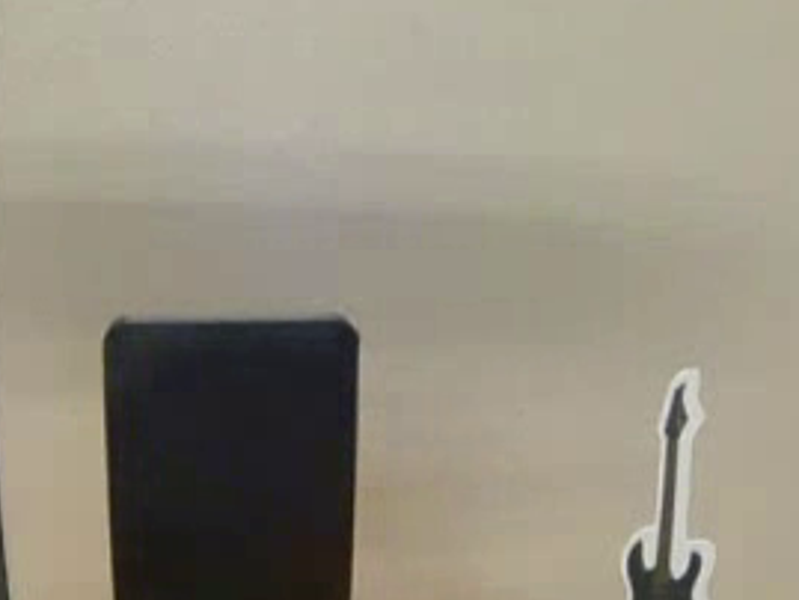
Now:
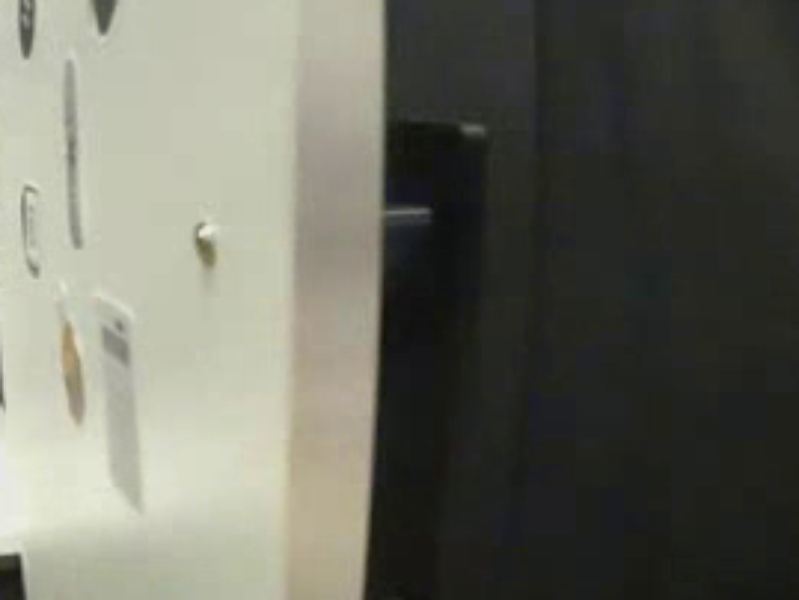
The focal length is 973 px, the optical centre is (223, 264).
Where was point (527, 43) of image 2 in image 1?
out of view
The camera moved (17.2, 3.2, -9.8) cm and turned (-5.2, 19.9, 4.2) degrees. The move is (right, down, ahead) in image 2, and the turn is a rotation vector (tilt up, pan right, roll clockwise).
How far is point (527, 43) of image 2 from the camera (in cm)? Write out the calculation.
In image 1: out of view, so can't triangulate
Depth by eye: about 100.5 cm
